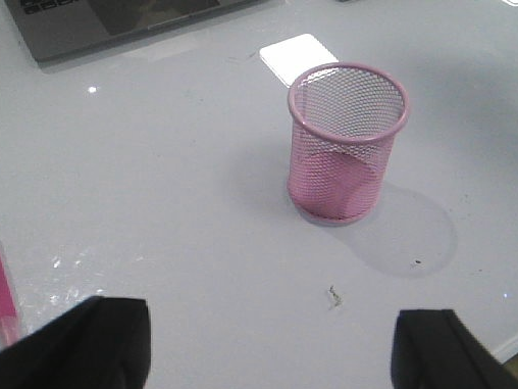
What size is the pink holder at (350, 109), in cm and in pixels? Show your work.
Actual span: about 12.5 cm
Opposite edges: (347, 222), (349, 63)
Span in the image = sqrt((349 - 347)^2 + (222 - 63)^2) = 159 px
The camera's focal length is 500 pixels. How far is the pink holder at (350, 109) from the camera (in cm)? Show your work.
Depth = focal length * actual span / span in the image = 500 * 12.5 / 159 = 39.3 cm
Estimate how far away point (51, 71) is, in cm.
53.0
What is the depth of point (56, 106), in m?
0.50
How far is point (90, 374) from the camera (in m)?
0.08
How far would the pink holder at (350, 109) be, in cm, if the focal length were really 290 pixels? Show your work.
Depth = focal length * actual span / span in the image = 290 * 12.5 / 159 = 22.8 cm
